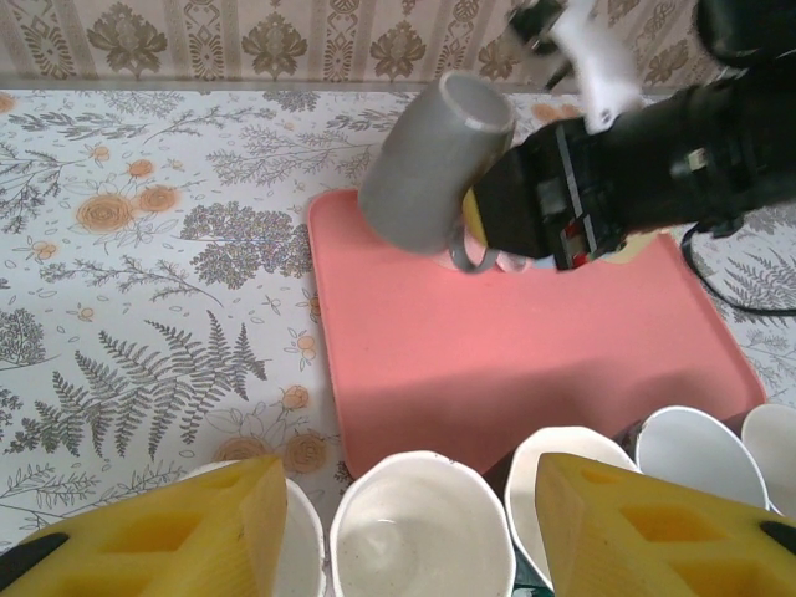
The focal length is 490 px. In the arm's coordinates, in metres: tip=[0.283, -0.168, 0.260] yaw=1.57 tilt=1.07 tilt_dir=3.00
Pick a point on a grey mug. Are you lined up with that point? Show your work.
Grey mug: at (435, 163)
Going straight down, the gripper lands at: (335, 559)
Error right in the picture: about 0.041 m
Error up in the picture: about 0.204 m
Picture right, in the arm's axes = (cos(yaw), sin(yaw)) = (cos(1.57), sin(1.57)) = (0.001, 1.000)
Picture up, in the arm's axes = (-sin(yaw), cos(yaw)) = (-1.000, 0.001)
Move = error right * picture right + error up * picture up = 0.041 * (0.001, 1.000) + 0.204 * (-1.000, 0.001) = (-0.204, 0.041) m
Target = tip + move = (0.283, -0.168) + (-0.204, 0.041) = (0.079, -0.127) m
Distance to move = sqrt((-0.204)^2 + 0.041^2) = 0.208 m
Lined up (within 0.02 m)? 0.208 >= 0.02, so no
